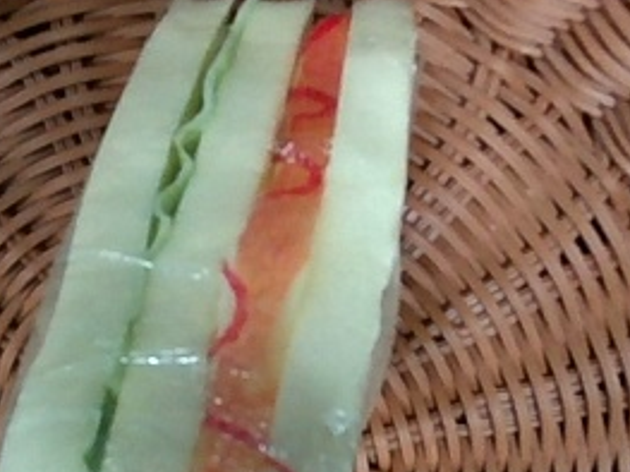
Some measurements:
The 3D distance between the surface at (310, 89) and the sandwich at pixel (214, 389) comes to 54 mm.
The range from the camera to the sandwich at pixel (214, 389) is 127 mm.
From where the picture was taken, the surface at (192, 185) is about 143 mm away.
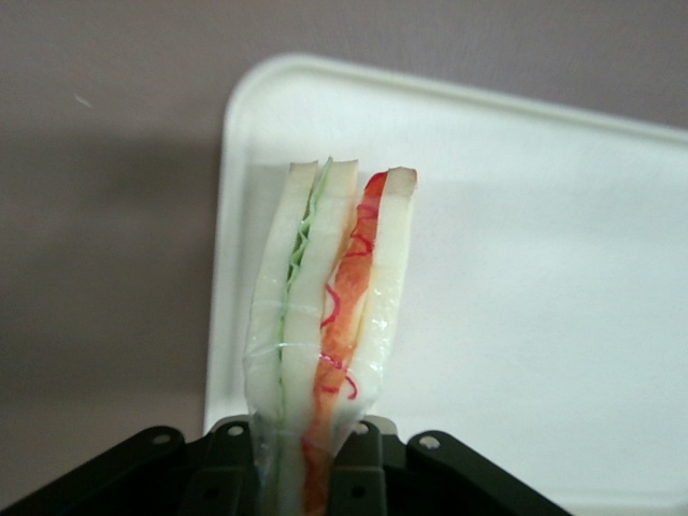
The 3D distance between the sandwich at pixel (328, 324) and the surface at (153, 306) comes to 147 mm.
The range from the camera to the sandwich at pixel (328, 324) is 112 mm.
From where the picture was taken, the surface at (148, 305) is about 222 mm away.
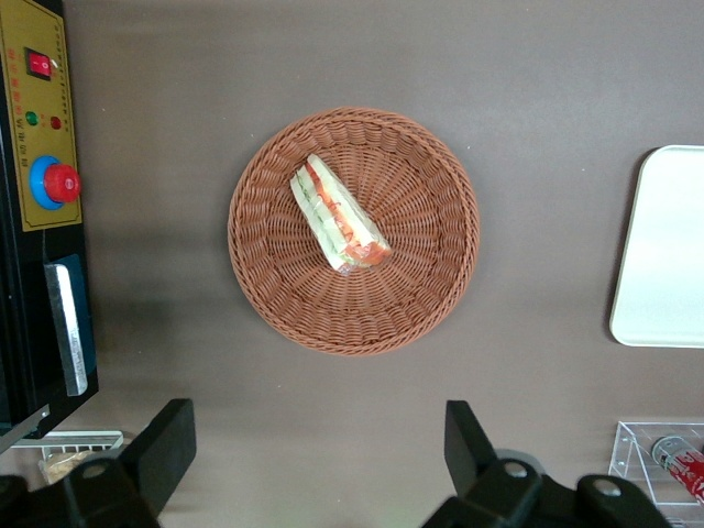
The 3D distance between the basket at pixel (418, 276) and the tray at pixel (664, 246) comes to 324 mm.
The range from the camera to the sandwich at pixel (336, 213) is 446 mm.
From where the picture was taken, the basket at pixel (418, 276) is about 551 mm away.
